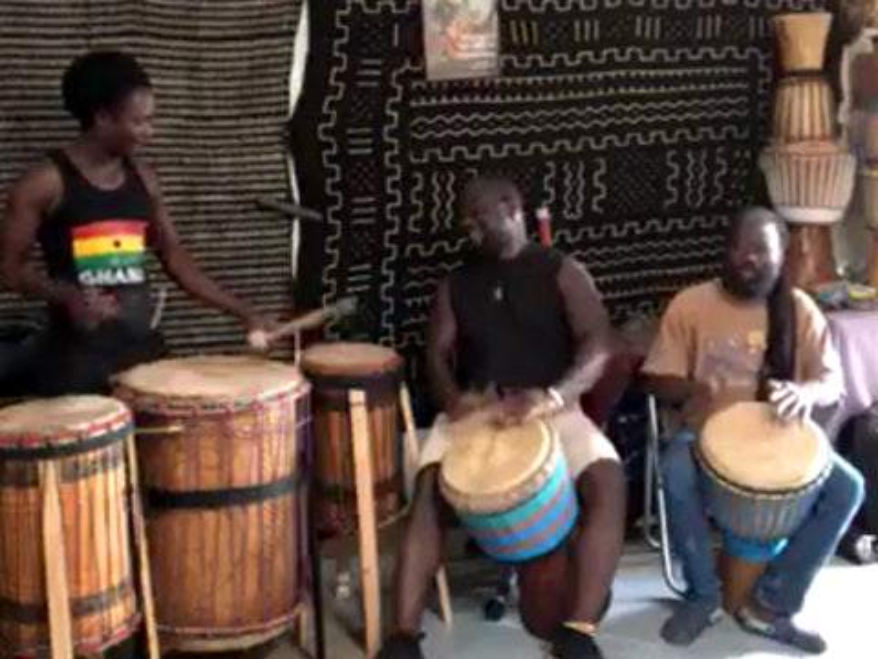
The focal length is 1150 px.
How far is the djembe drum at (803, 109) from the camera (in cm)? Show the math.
Edge pixels: (803, 75), (803, 141)
Physical span ~ 24.1 cm
Apparent span = 141 - 75 = 66 px
Distance from the camera = focal length * physical span / apparent span = 1150 * 24.1 / 66 = 419.9 cm
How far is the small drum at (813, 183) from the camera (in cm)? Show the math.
Edge pixels: (759, 167), (856, 167)
Physical span ~ 35.1 cm
Apparent span = 856 - 759 = 97 px
Distance from the camera = focal length * physical span / apparent span = 1150 * 35.1 / 97 = 416.1 cm
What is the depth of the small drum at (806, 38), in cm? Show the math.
Edge pixels: (803, 12), (803, 72)
Physical span ~ 21.6 cm
Apparent span = 72 - 12 = 60 px
Distance from the camera = focal length * physical span / apparent span = 1150 * 21.6 / 60 = 414.0 cm
